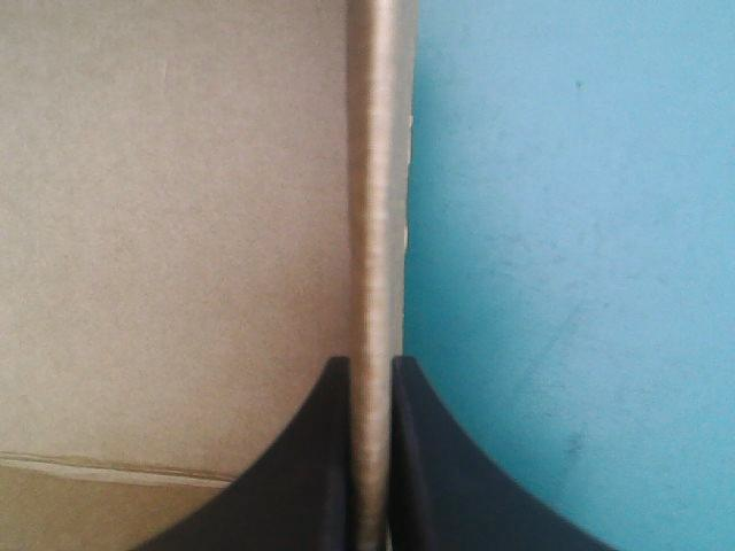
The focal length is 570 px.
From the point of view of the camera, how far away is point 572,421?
0.238m

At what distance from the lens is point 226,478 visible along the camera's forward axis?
0.191 m

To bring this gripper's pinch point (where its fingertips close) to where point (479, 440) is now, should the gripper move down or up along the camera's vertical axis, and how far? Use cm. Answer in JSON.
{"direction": "down", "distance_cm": 4.9}

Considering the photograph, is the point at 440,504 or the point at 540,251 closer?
the point at 440,504

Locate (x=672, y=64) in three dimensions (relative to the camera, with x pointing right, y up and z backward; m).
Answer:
(0.122, 0.074, -0.229)

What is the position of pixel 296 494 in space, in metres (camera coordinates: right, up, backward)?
(-0.009, -0.030, -0.071)

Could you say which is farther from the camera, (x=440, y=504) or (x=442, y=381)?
(x=442, y=381)

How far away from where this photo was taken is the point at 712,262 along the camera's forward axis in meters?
0.229

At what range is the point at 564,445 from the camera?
23.8 centimetres

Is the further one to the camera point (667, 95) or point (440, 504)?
point (667, 95)

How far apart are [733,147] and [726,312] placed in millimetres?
66

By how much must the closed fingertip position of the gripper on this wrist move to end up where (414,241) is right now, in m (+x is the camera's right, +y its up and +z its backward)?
(0.019, 0.035, -0.123)

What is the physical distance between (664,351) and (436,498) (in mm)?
197

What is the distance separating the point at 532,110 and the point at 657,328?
0.103 metres

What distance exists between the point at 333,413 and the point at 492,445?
170 mm

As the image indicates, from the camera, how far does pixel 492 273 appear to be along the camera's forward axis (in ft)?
0.792

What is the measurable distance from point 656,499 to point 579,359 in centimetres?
6.4

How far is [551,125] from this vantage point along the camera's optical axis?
0.237 m

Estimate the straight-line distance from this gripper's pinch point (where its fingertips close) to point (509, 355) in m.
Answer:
0.133

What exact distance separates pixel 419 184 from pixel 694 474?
16.2 centimetres

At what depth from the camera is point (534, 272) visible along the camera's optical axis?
239 millimetres

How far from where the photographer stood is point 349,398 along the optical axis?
0.098 metres

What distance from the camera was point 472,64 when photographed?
24.0 cm

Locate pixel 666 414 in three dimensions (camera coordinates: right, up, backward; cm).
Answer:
(12.2, -6.7, -23.3)

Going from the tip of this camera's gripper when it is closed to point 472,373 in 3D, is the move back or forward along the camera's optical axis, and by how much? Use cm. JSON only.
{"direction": "forward", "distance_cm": 12.0}
